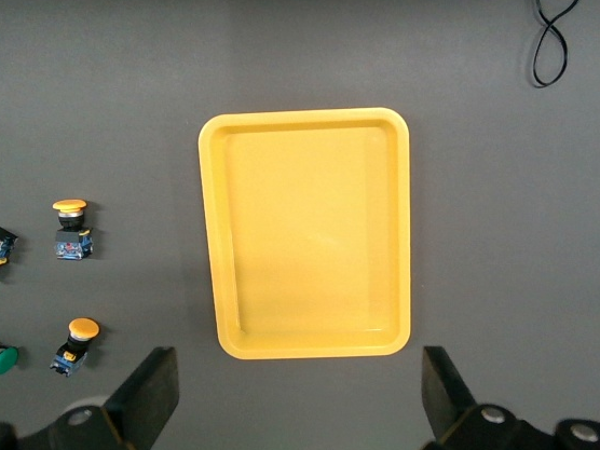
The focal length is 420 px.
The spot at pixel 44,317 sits 0.64 metres from the camera.
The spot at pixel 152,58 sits 0.54 metres from the camera.
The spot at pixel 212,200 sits 0.55 metres from the camera.
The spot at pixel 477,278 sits 0.57 metres from the camera.
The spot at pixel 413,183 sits 0.55 metres from the camera.
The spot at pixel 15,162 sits 0.59 metres from the camera.
